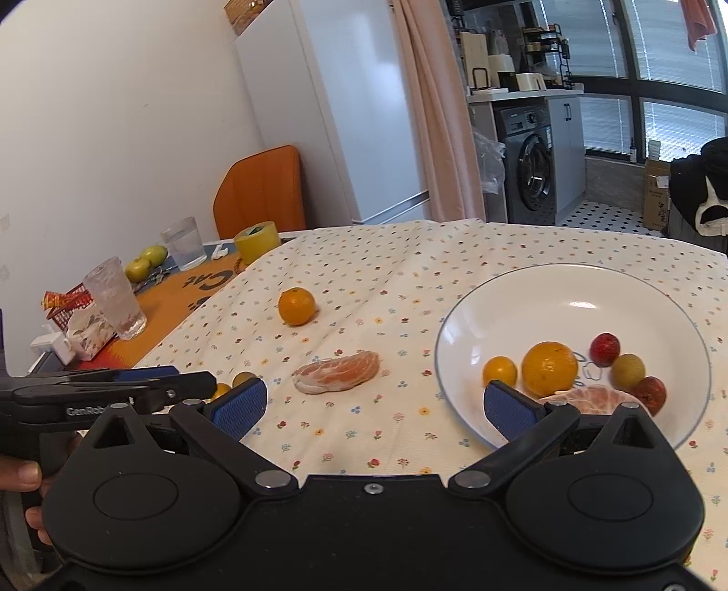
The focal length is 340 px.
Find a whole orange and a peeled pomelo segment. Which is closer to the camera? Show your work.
Whole orange: pixel (296, 304), depth ~ 35.2 cm
Peeled pomelo segment: pixel (340, 374), depth ~ 26.0 cm
Depths: 26.0 < 35.2
Closer to the camera: peeled pomelo segment
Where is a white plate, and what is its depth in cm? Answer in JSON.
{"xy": [567, 304], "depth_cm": 26.0}
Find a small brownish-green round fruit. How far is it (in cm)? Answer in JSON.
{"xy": [628, 370], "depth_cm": 17.7}
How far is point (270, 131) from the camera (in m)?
1.160
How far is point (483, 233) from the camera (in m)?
0.441
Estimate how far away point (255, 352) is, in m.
0.334
